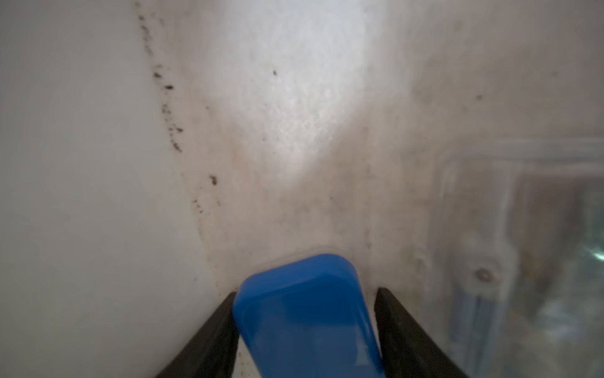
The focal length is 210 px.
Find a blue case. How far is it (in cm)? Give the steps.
Pixel: (300, 315)
Edges: (247, 346), (367, 311)
Apparent size = √((367 - 247)² + (346 - 311)²) = 125 px
Actual size ≈ 5.1 cm
Depth = focal length × actual size / apparent size = 210 × 5.1 / 125 = 8.6 cm
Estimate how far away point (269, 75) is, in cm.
7.6
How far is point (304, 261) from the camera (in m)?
0.091
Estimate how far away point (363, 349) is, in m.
0.089
